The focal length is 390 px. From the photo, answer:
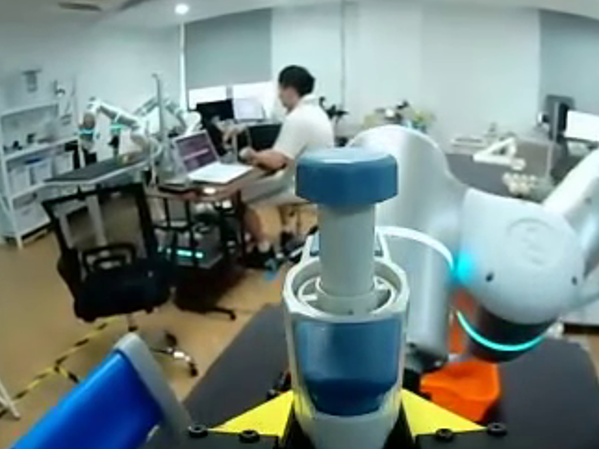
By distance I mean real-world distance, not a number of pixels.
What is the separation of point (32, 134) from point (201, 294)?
3.28m

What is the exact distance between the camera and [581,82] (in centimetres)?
400.3

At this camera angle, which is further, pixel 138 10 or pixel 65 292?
pixel 138 10

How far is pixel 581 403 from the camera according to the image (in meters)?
0.47

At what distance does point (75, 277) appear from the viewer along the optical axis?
4.719ft

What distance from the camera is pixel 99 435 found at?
230 mm

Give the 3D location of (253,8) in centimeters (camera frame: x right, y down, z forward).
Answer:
(-74.9, -316.3, 513.7)

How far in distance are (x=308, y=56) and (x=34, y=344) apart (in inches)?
190.74

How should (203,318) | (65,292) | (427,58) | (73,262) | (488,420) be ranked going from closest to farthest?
1. (488,420)
2. (73,262)
3. (203,318)
4. (65,292)
5. (427,58)

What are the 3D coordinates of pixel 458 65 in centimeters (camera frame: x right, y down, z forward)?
(202.5, -211.3, 455.7)

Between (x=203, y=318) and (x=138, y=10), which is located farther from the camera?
(x=138, y=10)

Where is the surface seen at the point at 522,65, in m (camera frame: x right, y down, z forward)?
(2.831, -2.136, 4.253)

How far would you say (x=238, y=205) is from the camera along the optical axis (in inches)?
104.91

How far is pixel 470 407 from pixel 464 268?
30.2 centimetres

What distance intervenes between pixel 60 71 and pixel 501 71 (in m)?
5.59

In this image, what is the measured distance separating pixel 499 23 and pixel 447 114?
1485 millimetres

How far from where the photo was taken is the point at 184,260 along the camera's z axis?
98.33 inches

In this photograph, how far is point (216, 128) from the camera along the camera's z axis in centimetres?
506.5

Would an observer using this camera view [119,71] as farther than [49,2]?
Yes

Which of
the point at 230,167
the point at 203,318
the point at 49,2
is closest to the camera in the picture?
the point at 203,318

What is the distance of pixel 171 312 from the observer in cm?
225.2

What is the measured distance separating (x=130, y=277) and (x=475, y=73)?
15.602ft

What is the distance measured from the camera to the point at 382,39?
4.63 m
